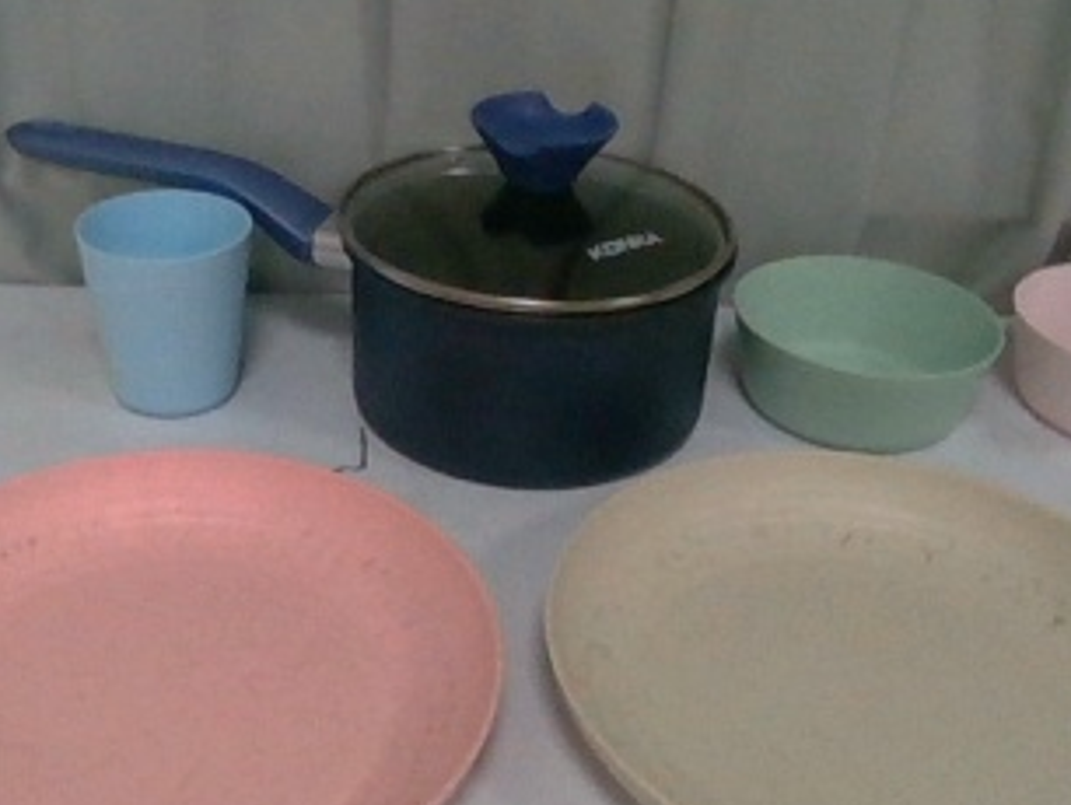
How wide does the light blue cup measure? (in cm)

6.4

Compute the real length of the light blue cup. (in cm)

10.2

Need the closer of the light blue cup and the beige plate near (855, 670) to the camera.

beige plate

